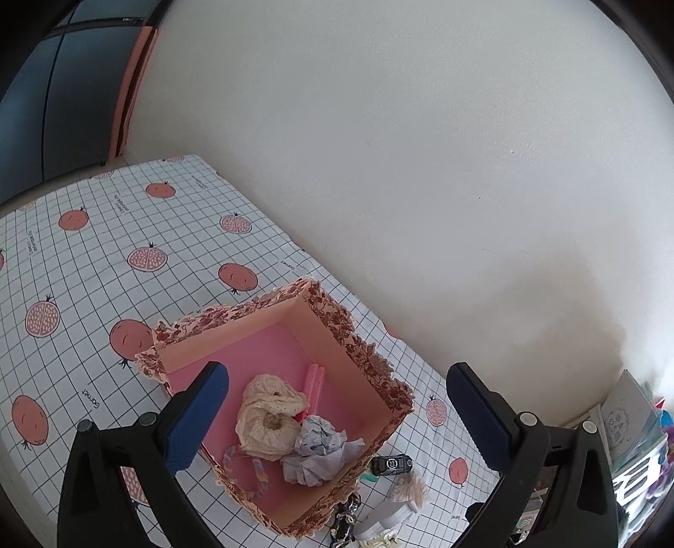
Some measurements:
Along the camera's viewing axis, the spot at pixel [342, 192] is 54.8 cm out.
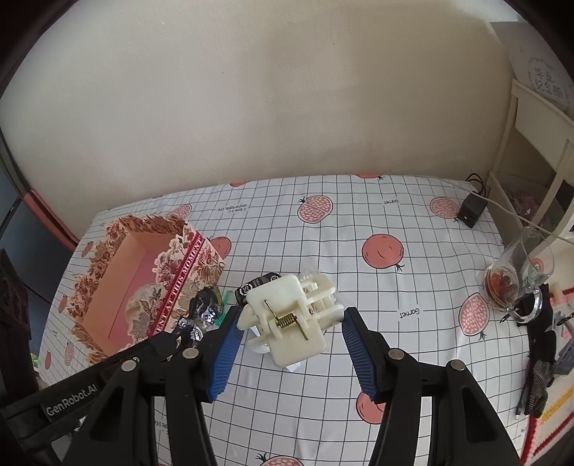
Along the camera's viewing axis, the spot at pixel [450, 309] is 24.7 cm out.
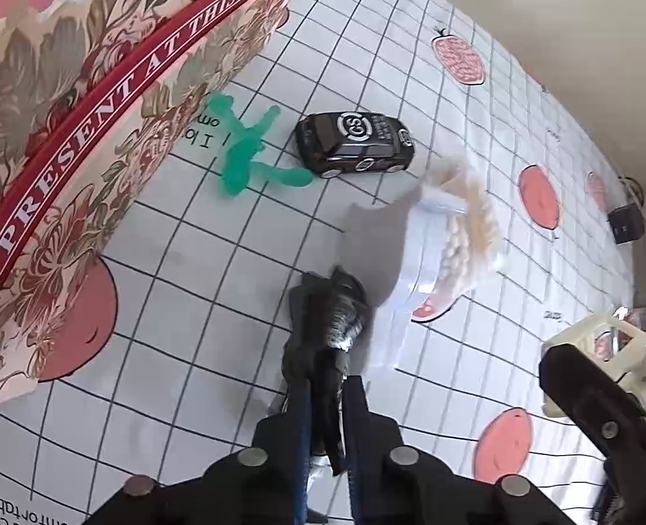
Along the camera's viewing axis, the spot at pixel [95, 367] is 13.2 cm out.
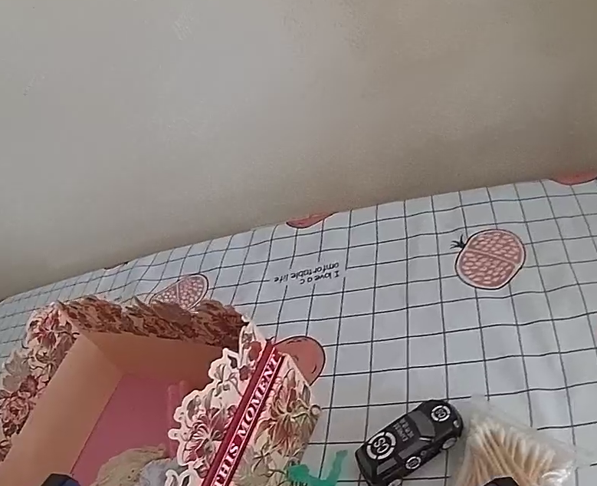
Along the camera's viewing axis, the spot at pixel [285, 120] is 52.0 cm out.
